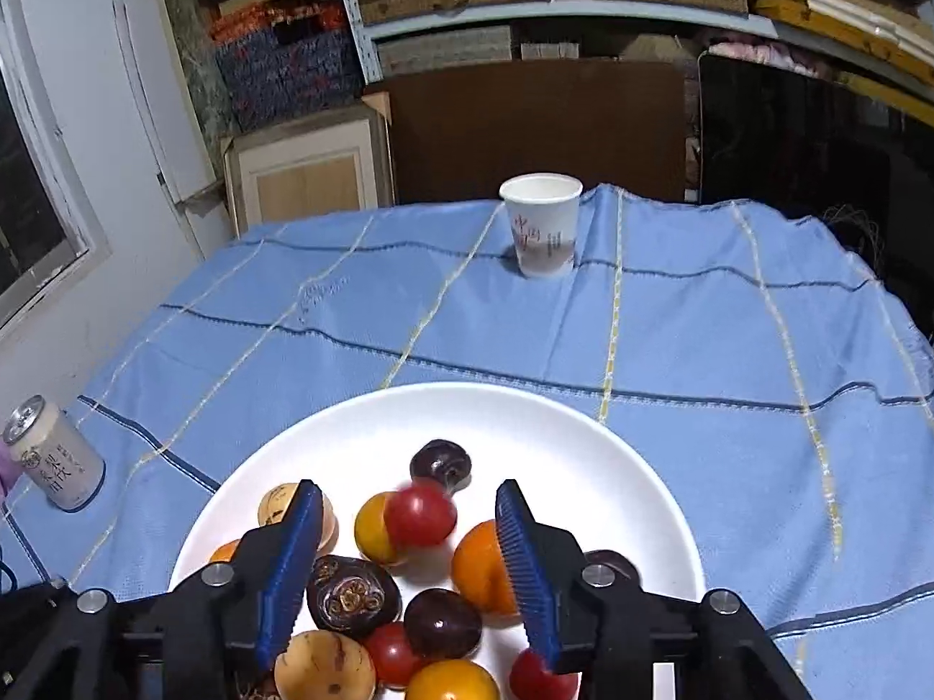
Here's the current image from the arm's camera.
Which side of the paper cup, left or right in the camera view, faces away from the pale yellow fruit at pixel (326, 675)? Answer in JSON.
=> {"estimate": "right"}
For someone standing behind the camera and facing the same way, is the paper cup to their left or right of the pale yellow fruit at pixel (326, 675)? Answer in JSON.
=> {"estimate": "right"}
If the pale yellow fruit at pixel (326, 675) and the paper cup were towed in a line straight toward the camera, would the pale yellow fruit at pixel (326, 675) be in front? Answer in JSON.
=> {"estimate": "yes"}
